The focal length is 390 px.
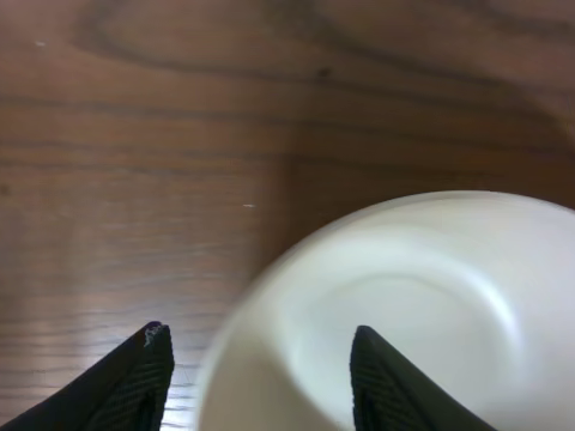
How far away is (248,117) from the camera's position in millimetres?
178

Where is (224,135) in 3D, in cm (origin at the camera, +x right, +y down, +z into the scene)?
(-2.9, -3.7, 17.8)

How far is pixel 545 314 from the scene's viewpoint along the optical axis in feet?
0.61

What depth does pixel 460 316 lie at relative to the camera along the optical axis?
18.7 cm

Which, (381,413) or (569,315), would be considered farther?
(569,315)

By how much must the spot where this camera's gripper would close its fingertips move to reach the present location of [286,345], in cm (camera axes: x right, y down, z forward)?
(0.7, 2.6, 8.7)

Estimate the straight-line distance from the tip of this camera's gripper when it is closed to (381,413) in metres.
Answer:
0.03

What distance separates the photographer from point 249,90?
0.582 feet

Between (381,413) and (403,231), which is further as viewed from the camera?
(403,231)

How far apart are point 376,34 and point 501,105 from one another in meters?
0.07

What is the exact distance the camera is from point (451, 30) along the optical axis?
0.18m

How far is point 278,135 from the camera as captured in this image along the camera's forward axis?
0.588 feet

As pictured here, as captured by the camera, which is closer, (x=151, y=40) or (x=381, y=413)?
(x=381, y=413)

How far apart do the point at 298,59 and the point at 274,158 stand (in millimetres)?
47

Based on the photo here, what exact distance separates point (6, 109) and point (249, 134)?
115 mm

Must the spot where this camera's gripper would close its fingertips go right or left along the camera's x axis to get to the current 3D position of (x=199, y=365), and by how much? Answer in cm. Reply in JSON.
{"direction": "left", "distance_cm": 3.4}

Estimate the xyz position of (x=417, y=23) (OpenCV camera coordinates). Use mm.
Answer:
(59, -88, 181)

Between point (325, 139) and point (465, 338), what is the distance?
114 mm

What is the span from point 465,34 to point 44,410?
207 millimetres

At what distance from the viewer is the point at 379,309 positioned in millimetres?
185

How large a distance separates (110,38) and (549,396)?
26.0 cm

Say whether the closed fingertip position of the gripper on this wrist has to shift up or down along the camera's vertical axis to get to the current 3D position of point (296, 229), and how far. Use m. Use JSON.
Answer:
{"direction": "up", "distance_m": 0.028}

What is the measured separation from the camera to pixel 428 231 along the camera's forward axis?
180 mm

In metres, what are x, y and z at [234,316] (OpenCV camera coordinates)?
(-0.024, 0.045, 0.172)

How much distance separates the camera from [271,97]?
0.18 metres
